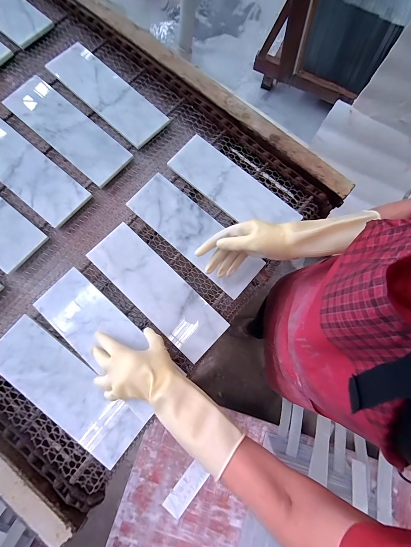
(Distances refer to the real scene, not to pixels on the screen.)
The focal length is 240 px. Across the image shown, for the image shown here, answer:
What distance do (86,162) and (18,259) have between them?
0.829 feet

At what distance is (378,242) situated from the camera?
0.246 meters

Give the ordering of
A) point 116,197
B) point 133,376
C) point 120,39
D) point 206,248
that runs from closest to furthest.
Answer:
point 133,376, point 206,248, point 116,197, point 120,39

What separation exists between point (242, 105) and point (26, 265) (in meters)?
0.639

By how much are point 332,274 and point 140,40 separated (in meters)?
0.809

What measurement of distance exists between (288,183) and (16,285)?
63.7 cm

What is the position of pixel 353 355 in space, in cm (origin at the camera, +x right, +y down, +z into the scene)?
(15.5, 8.6, 25.4)

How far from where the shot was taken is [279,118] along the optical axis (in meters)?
1.945

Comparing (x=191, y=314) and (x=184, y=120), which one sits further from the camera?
(x=184, y=120)

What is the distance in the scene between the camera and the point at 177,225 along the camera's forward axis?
0.525 m

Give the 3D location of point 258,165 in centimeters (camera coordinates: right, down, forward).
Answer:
(12.7, -26.2, 58.7)

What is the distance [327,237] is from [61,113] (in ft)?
2.133

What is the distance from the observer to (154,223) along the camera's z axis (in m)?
0.527

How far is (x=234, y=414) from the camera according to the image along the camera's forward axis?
3.296 ft

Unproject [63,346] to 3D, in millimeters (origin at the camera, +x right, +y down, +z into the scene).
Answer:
(-273, 141, 469)

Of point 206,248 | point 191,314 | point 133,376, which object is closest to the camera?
point 133,376

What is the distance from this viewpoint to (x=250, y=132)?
2.004 ft

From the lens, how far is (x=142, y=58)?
0.644 meters

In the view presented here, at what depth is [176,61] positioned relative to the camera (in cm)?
65.4

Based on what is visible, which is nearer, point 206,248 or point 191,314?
point 206,248

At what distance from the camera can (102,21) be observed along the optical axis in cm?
68.4

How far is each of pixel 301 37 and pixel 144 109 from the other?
1.638 metres

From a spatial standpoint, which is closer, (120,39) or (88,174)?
(88,174)
